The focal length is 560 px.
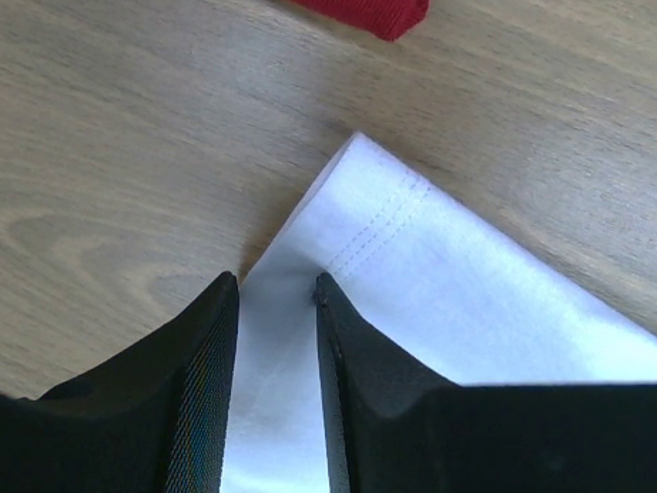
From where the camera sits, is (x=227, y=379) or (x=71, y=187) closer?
(x=227, y=379)

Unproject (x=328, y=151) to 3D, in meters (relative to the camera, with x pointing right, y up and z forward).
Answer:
(0.000, 0.025, 0.147)

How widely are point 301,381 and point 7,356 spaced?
0.092 m

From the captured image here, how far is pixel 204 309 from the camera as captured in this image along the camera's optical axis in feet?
0.378

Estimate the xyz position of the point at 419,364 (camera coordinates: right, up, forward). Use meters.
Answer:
(0.014, -0.018, 0.090)

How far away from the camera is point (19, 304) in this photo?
16.4 centimetres

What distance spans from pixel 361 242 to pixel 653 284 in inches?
3.07

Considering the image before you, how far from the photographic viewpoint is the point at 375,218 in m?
0.143

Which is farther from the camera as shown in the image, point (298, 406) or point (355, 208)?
point (298, 406)

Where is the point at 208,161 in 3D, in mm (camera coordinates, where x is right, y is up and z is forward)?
(-33, 23, 150)

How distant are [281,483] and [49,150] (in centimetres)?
11.9

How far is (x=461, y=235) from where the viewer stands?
0.143 meters

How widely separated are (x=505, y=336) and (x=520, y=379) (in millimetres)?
14

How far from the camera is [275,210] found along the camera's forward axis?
15.2cm

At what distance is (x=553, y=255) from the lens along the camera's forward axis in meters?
0.151

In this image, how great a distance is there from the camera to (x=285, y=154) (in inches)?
5.82

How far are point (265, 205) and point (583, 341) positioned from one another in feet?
0.297

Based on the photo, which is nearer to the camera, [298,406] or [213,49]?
[213,49]

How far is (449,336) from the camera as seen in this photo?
0.154m

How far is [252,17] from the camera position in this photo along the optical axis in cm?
13.9
